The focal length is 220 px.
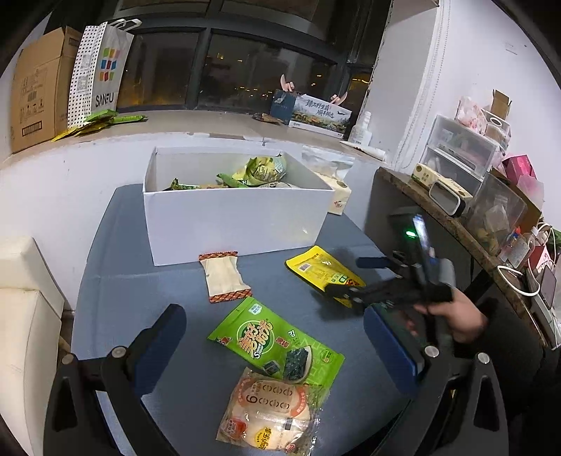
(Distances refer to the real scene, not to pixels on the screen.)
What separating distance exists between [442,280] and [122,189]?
602 millimetres

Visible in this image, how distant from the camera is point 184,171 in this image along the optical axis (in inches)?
15.23

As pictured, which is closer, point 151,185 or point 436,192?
point 151,185

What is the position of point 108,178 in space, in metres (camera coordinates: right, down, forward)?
(-0.407, -0.155, 0.386)

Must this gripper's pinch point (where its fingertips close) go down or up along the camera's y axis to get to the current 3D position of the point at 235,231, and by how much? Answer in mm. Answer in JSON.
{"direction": "up", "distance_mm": 51}

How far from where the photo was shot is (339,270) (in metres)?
0.348

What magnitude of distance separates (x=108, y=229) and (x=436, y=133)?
114.4 cm

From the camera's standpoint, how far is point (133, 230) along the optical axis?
31.3 cm

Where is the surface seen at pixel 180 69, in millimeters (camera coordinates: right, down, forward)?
(-421, -755, 642)

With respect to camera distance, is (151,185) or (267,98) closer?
(151,185)

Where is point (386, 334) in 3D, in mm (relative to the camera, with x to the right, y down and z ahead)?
(49, 41, 81)

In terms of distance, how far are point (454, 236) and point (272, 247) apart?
0.541 m

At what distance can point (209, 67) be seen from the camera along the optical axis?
68.6cm

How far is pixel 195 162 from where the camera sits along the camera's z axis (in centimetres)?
38.5

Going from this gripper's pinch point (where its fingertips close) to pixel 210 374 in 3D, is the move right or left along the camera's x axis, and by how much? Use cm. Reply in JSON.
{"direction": "left", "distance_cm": 6.8}

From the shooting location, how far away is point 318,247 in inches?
15.19

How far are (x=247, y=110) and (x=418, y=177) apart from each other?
2.687 ft

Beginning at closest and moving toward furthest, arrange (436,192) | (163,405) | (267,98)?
(163,405), (436,192), (267,98)

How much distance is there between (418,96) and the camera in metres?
0.536

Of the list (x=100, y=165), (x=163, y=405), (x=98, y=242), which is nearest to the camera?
(x=163, y=405)

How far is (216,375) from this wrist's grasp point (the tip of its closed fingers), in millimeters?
130

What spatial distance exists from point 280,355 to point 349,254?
260 mm

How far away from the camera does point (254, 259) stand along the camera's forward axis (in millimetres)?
332

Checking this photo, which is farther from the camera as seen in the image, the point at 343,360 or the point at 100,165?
the point at 100,165

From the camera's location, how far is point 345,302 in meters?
0.291

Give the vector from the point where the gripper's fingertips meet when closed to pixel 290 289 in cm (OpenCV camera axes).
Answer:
(1.9, 3.2, 17.0)

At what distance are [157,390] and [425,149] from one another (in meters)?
1.111
